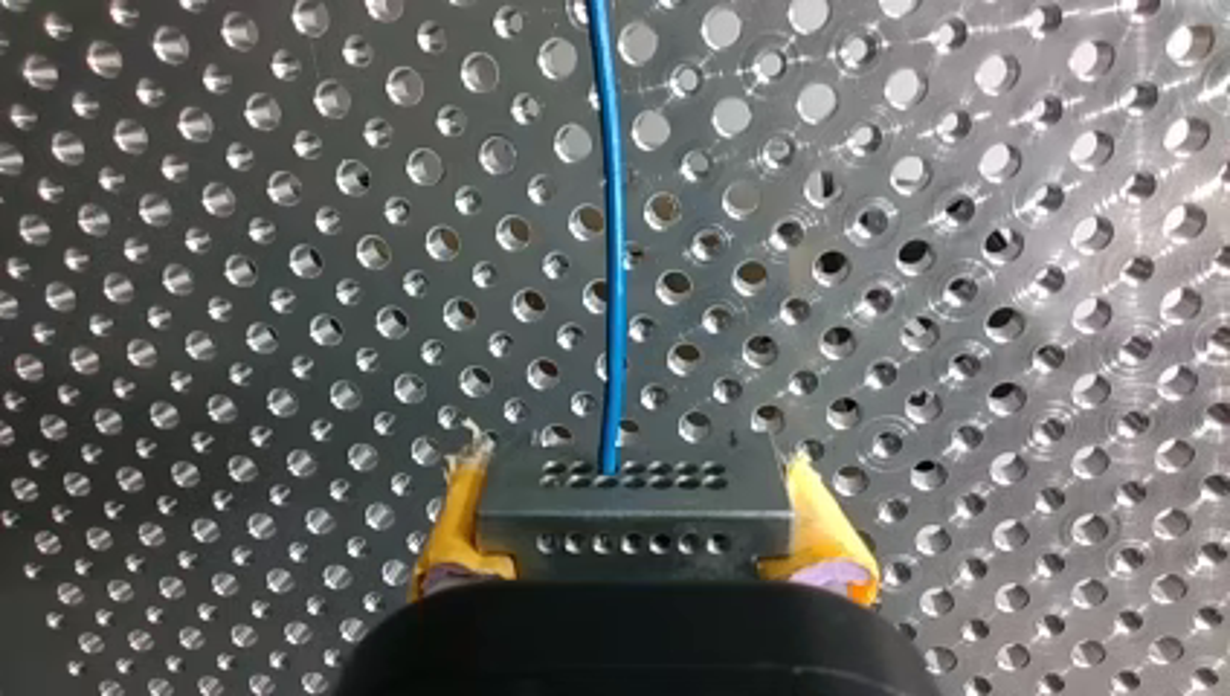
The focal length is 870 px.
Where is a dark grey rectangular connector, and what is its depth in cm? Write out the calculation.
Position in the image: (677, 520)
Edges: (479, 515), (789, 508)
Size in pixels = √((789 - 479)² + (515 - 508)²) = 310 px
Actual size ≈ 3.9 cm
Distance from the camera = focal length × actual size / size in pixels = 870 × 3.9 / 310 = 10.9 cm
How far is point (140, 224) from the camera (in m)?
0.246
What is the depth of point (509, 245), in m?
0.234
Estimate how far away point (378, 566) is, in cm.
27.5
